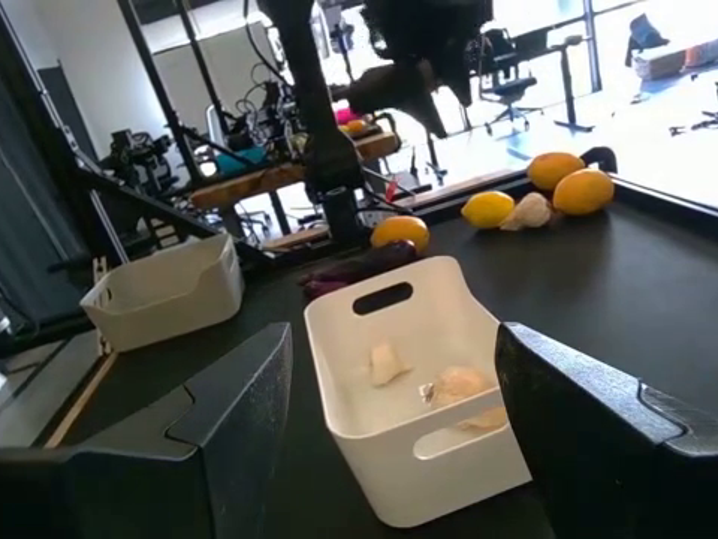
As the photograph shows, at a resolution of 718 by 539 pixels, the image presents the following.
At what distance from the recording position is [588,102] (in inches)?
148.08

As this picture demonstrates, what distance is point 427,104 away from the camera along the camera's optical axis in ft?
1.437

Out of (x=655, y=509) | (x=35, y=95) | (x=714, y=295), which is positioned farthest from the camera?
(x=35, y=95)

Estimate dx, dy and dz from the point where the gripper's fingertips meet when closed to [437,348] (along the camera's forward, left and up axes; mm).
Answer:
(330, -60, -52)

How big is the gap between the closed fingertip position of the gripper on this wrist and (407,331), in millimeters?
338

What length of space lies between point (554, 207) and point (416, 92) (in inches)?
12.55

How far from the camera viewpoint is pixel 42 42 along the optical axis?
301.3cm

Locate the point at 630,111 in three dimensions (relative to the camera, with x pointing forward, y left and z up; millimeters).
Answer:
(3638, -2048, 1191)

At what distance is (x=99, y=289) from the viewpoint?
65.7cm

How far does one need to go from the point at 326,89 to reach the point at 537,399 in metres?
0.633

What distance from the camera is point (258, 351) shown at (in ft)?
0.292

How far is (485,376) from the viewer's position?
362mm

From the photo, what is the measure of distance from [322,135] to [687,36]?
408.4 cm

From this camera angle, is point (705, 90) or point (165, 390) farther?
point (705, 90)

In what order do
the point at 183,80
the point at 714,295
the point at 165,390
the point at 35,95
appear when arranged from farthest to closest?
the point at 183,80 > the point at 35,95 > the point at 165,390 > the point at 714,295

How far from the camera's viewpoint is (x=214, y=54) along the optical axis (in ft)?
7.467

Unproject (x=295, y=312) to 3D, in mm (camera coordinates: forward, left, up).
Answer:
(613, 80, -54)

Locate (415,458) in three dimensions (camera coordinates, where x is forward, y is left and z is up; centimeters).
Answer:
(26.2, -3.0, -10.2)

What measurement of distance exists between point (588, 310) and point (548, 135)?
3.396m

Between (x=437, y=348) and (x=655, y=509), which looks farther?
(x=437, y=348)

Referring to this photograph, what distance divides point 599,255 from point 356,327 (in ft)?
0.923

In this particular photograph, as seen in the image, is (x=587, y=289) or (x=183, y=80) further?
(x=183, y=80)

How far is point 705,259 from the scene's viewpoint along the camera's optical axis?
1.492ft

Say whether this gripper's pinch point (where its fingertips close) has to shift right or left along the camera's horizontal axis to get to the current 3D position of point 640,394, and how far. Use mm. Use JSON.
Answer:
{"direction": "right", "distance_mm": 31}

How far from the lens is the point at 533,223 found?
2.019ft

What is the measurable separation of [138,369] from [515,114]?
3659mm

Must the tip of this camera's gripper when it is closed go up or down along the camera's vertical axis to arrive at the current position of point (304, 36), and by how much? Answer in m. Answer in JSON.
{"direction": "up", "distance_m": 0.319}
